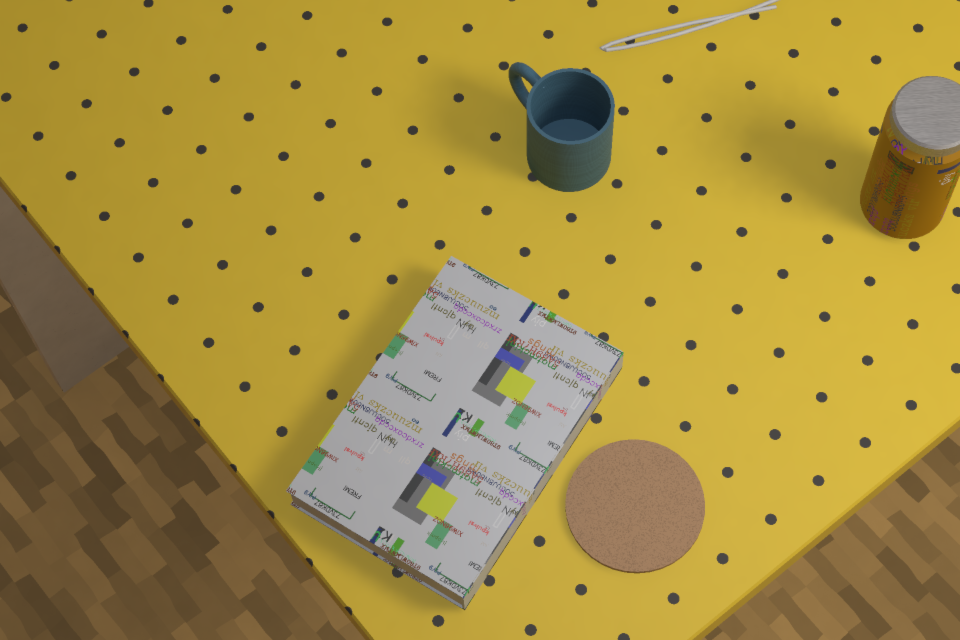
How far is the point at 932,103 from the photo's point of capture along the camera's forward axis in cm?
142.6

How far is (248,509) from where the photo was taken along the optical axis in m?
2.32

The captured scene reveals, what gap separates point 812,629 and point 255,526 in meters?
0.65

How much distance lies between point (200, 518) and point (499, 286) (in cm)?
91.7

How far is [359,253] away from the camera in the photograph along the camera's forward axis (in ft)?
5.08

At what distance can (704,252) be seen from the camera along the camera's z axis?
1542 millimetres

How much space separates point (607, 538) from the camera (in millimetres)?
1443

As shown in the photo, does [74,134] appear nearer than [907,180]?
No

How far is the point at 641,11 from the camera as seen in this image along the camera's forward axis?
5.362 feet

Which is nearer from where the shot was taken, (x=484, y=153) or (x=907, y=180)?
(x=907, y=180)

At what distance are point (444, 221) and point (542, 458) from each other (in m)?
0.22

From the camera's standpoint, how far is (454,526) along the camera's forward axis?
1.42 meters

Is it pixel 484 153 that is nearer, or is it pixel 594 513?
pixel 594 513

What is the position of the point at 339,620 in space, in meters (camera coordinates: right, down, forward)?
(-0.159, 0.341, 2.258)

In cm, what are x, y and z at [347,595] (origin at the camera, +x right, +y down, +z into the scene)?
(-9.5, 19.9, 143.4)

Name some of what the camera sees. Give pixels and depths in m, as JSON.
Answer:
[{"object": "book", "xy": [456, 431], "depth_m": 1.452}, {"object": "jar", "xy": [914, 159], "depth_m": 1.430}]

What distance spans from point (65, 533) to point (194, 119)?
0.85 meters

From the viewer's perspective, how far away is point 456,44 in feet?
5.33
